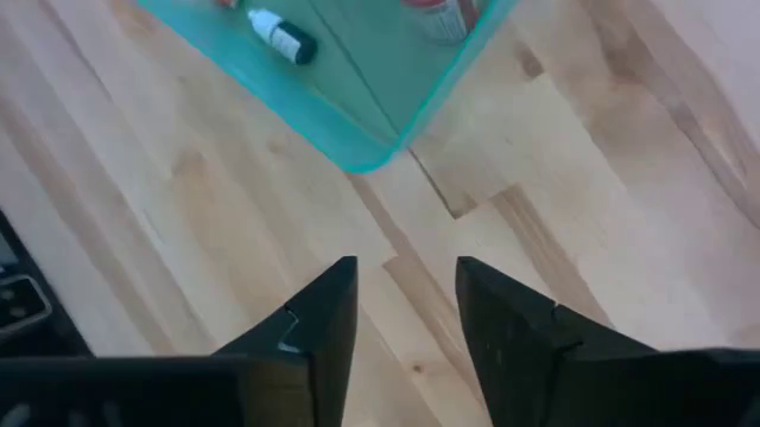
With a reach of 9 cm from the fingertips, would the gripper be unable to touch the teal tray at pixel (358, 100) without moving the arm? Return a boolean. true
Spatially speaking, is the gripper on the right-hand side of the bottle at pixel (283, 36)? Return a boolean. true
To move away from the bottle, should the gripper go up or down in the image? down
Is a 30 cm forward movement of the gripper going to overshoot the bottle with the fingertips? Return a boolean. true
